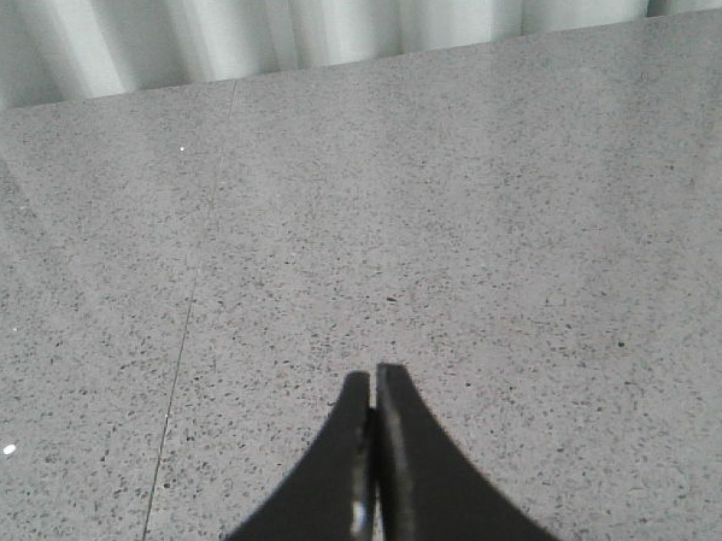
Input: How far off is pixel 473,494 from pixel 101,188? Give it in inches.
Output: Estimated: 19 in.
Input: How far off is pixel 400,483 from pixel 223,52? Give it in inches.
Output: Estimated: 25 in.
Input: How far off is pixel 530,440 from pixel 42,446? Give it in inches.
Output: Estimated: 10 in.
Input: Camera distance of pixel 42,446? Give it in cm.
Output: Looks like 31 cm.
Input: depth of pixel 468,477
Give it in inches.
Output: Roughly 3 in from the viewpoint.
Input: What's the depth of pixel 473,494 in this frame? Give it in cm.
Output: About 7 cm from the camera.
